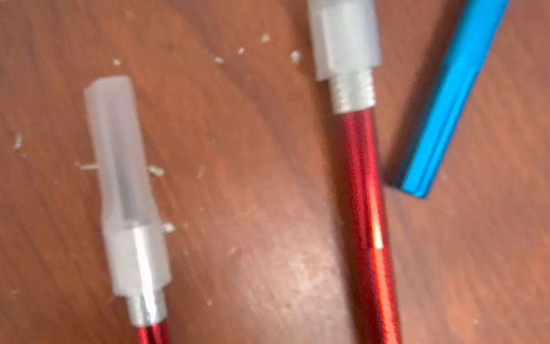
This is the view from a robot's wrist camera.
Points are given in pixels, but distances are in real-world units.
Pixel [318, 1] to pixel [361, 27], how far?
about 1.0 cm
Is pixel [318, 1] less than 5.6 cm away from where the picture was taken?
no
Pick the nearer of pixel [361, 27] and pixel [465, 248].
pixel [361, 27]
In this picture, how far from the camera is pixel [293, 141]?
about 9.8 cm
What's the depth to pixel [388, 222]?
about 10.6 cm
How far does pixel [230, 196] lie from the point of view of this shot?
about 9.4 cm
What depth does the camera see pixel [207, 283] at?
about 9.3 cm
